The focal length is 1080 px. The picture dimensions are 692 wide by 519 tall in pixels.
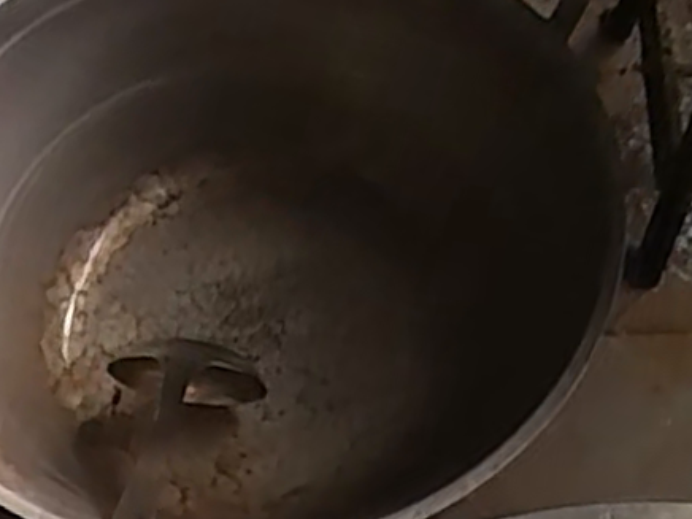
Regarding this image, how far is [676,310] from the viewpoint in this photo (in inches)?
28.25

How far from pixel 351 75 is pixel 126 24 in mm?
149

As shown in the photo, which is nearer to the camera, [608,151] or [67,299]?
[608,151]

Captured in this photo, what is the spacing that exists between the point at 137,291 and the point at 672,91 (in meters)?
0.38

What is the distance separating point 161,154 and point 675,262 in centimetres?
35.9

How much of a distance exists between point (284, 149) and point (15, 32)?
0.20 metres

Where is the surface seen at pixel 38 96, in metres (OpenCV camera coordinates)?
(-0.189, -0.100, 0.659)

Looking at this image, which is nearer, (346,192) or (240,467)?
(240,467)

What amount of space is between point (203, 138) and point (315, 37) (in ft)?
0.36

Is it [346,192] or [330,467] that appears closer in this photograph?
[330,467]

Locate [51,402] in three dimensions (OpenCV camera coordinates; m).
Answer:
(-0.189, 0.092, 0.678)

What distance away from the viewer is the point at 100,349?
2.331 ft

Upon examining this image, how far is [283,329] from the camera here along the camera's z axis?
28.03 inches

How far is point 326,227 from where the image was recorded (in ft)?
2.51

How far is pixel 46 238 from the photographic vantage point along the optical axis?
2.333 ft

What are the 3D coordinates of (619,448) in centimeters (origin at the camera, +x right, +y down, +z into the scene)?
(18.4, 12.8, 73.0)

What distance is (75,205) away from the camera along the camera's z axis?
72.3 centimetres

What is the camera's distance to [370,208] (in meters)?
0.76

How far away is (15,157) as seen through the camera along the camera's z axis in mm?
663

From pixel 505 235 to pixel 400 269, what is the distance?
8.0 centimetres

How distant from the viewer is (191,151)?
76.0 cm
